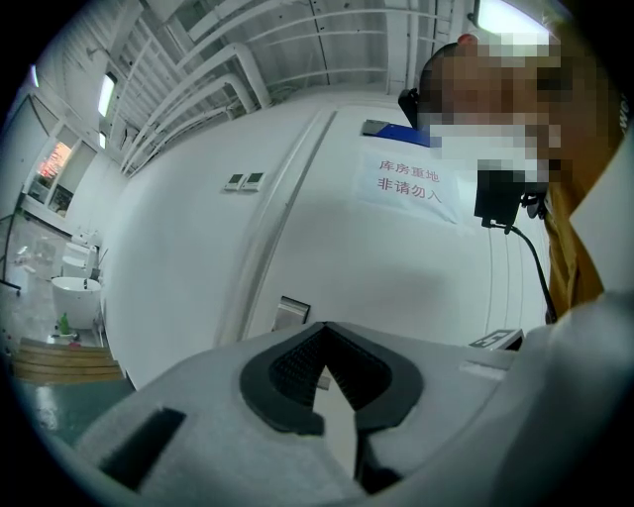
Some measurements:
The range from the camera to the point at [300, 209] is 40.1 centimeters.
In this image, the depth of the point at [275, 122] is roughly 64.3 centimeters.
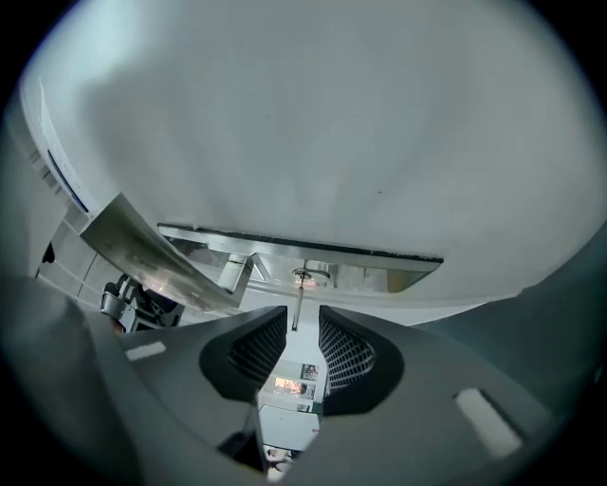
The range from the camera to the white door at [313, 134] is 5.8 centimeters.
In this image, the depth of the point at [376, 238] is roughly 10.9 centimeters.
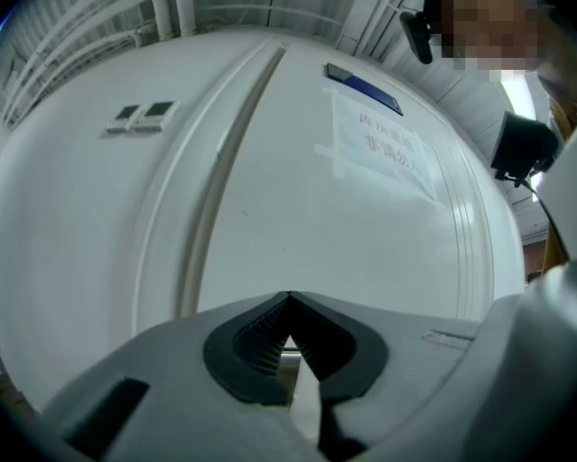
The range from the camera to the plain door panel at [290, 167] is 20.9 centimeters.
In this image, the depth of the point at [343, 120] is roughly 25.7 centimeters.
